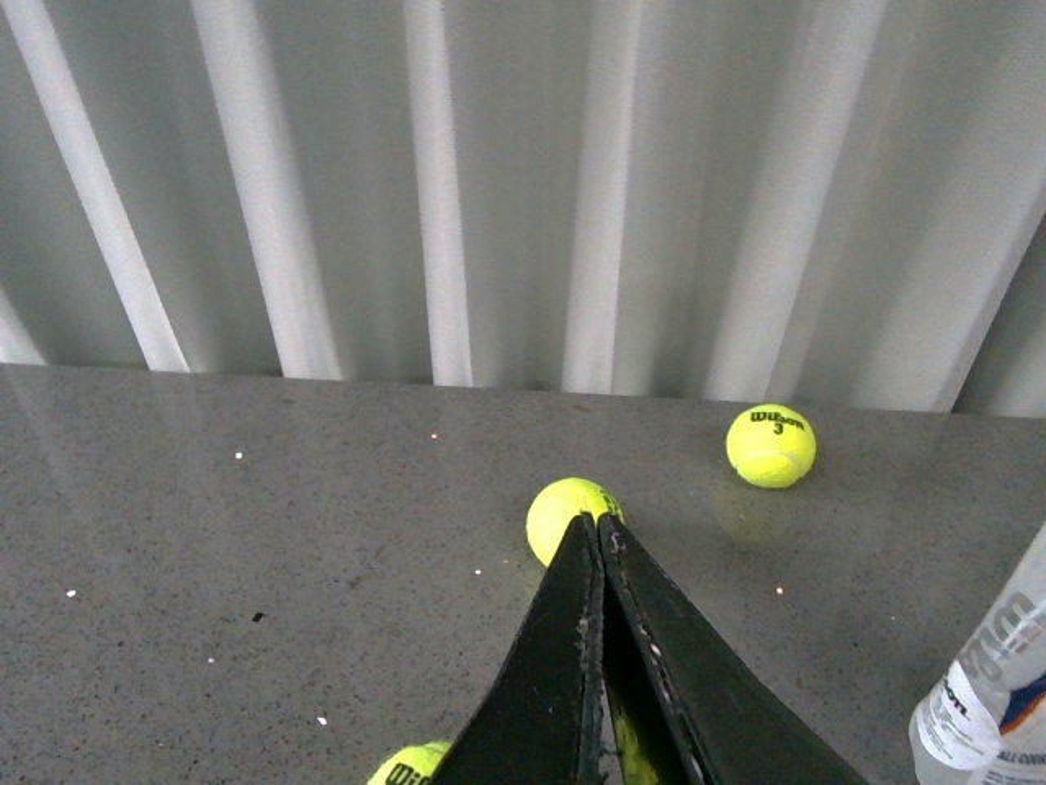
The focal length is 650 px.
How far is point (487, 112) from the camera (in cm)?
50.4
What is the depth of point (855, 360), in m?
0.64
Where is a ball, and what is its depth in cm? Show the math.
Position in the image: (772, 445)
Endpoints: (726, 446), (816, 446)
Size in pixels = 816 - 726 = 90 px
True size ≈ 6.9 cm
Depth = focal length * true size / size in pixels = 650 * 6.9 / 90 = 49.8 cm
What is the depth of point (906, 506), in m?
0.54
